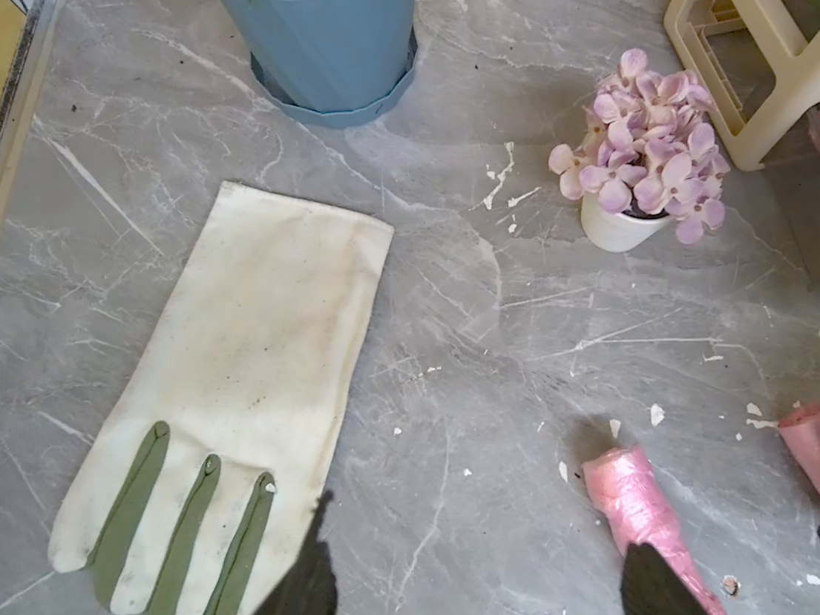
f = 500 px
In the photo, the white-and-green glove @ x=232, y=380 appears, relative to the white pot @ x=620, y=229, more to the left.
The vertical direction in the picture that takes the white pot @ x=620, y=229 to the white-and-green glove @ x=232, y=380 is down.
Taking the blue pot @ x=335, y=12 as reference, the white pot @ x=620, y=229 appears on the right side in the photo.
